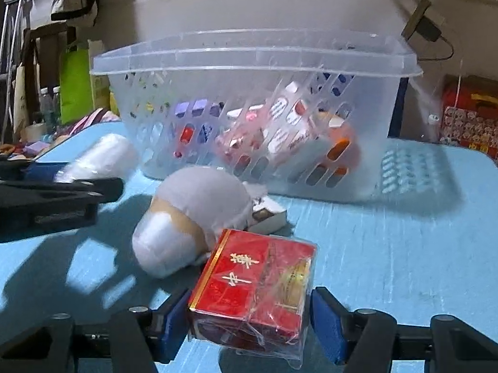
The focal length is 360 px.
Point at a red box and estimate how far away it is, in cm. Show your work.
Location: (249, 295)
Edge pixels: (198, 281), (305, 303)
Apparent size = √((305 - 198)² + (303 - 281)²) = 109 px
True size ≈ 4.1 cm
Depth = focal length · true size / apparent size = 360 · 4.1 / 109 = 13.5 cm
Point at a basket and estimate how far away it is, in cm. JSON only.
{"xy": [292, 110], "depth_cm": 25.7}
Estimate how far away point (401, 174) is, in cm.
33.6
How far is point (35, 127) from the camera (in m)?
1.271
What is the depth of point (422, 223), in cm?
26.4
